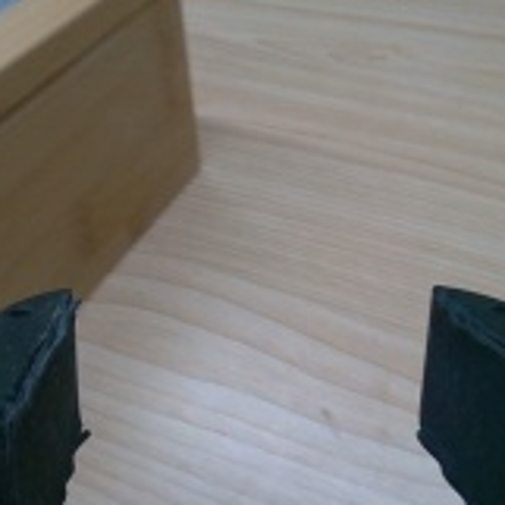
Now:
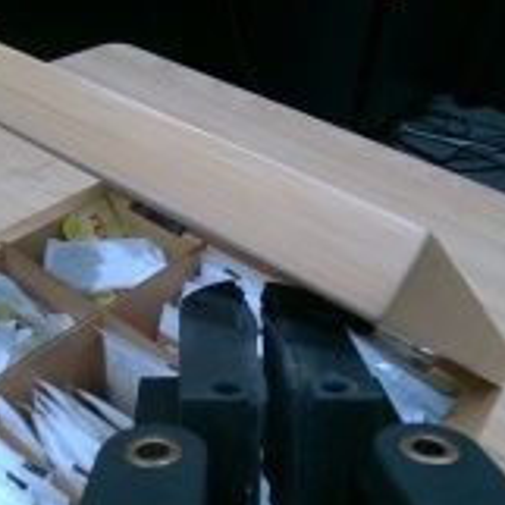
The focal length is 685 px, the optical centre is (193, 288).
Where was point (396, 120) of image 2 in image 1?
out of view
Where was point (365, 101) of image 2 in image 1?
out of view
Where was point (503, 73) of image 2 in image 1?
out of view
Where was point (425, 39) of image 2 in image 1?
out of view
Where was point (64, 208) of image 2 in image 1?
out of view
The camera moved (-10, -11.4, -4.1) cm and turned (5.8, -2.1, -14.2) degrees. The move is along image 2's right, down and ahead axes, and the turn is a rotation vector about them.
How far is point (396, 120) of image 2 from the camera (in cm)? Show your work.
Same point in image 1: out of view, so can't triangulate
Estimated depth ≈ 215.7 cm
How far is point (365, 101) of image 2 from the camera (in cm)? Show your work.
Same point in image 1: out of view, so can't triangulate
Estimated depth ≈ 196.9 cm
